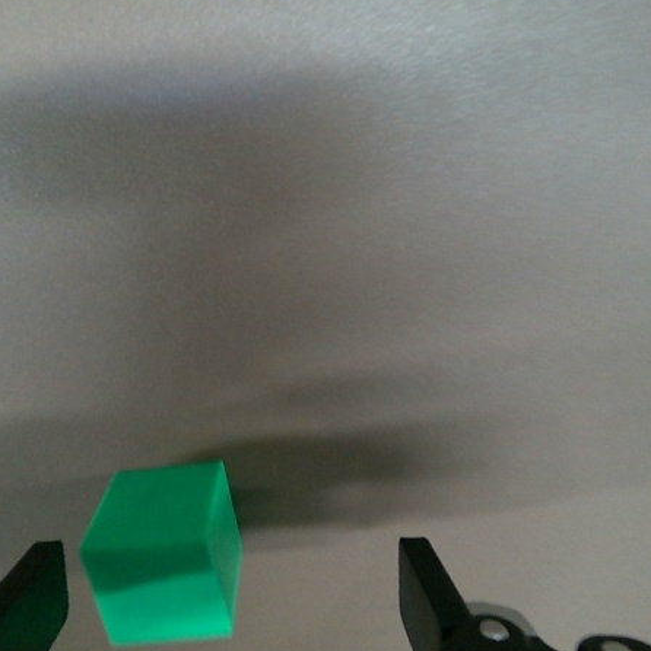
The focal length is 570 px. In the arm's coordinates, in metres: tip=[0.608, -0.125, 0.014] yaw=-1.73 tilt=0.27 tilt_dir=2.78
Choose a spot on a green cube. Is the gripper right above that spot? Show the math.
Green cube: pixel (161, 545)
Where the gripper would land: (233, 547)
Offset right in the picture ≈ -0.018 m
Offset up in the picture ≈ 0.011 m
Picture right, in the arm's axes = (cos(yaw), sin(yaw)) = (cos(-1.73), sin(-1.73)) = (-0.159, -0.987)
Picture up, in the arm's axes = (-sin(yaw), cos(yaw)) = (0.987, -0.159)
Move = offset right × picture right + offset up × picture up = -0.018 × (-0.159, -0.987) + 0.011 × (0.987, -0.159) = (0.014, 0.016) m
New position = tip + move = (0.608, -0.125) + (0.014, 0.016) = (0.622, -0.109) m
Distance to move = √(0.014² + 0.016²) = 0.021 m
Lined up (within 0.02 m)? 0.021 ≥ 0.02, so no
